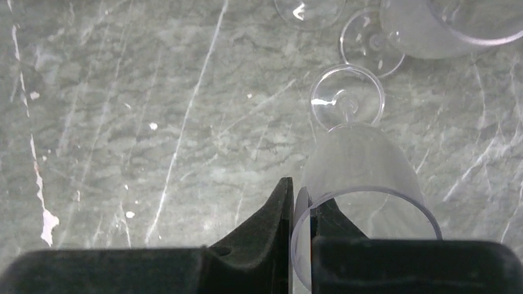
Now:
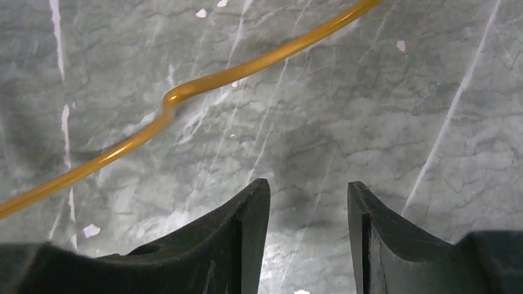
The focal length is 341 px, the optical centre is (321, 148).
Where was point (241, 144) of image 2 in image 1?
[112, 44]
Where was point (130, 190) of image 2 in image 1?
[54, 72]
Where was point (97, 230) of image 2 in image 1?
[38, 95]
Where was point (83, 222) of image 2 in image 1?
[29, 90]
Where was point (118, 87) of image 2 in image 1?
[43, 15]
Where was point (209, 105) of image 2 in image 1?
[94, 24]
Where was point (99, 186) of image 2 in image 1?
[37, 70]
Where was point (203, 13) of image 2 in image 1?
out of view
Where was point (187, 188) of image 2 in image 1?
[86, 69]
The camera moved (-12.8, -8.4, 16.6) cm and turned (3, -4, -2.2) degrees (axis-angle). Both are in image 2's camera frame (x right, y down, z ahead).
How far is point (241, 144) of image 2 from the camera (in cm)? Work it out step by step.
Match in image 1: (112, 44)
Lens distortion: small
Corrected for the turn = (112, 44) rotated by (-3, 4, 2.2) degrees = (150, 60)
Shift in x = 150 - 241 = -91 px
Pixels from centre = 150 - 321 = -171 px
Depth = (focal length * move right - pixels from centre * move ahead) / shift = (341 * (-12.8) - (-171) * 16.6) / (-91) = (-4364.8 - (-2838.6)) / (-91) = -1526.2 / (-91) = 16.8 cm
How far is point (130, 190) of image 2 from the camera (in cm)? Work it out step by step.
Match in image 1: (54, 72)
Lens distortion: small
Corrected for the turn = (54, 72) rotated by (-3, 4, 2.2) degrees = (96, 85)
Shift in y = 85 - 190 = -105 px
Pixels from centre = 85 - 148 = -63 px
Depth = (focal length * move down - pixels from centre * move ahead) / shift = (341 * (-8.4) - (-63) * 16.6) / (-105) = (-2864.4 - (-1045.8)) / (-105) = -1818.6 / (-105) = 17.3 cm
